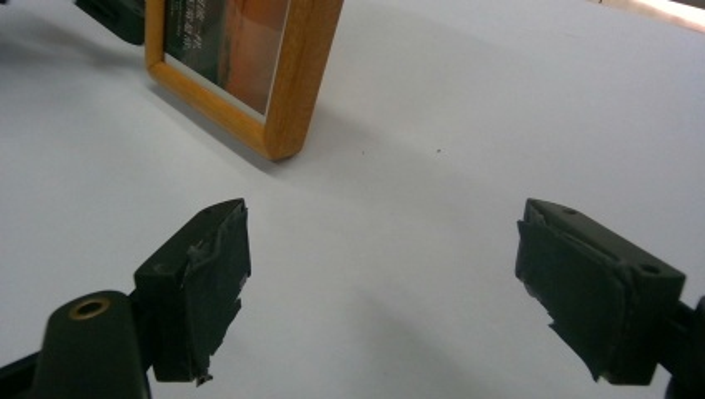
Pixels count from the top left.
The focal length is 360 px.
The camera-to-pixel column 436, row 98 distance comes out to 23.8cm.
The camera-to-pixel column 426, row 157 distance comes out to 20.5cm.
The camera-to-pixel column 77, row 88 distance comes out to 22.9cm.
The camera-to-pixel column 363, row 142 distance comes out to 21.0cm.
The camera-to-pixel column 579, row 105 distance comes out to 24.1cm.
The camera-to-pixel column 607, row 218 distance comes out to 18.4cm.
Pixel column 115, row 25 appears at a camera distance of 23.7cm.
